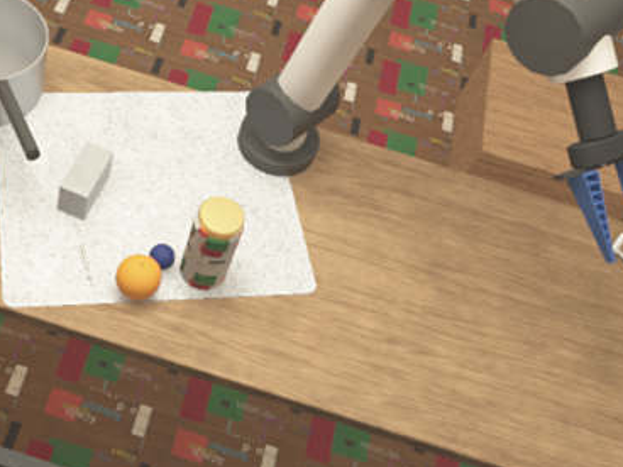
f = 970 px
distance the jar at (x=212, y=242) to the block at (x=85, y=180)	0.8 feet.
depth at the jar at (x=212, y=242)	4.3 feet.
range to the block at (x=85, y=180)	4.6 feet.
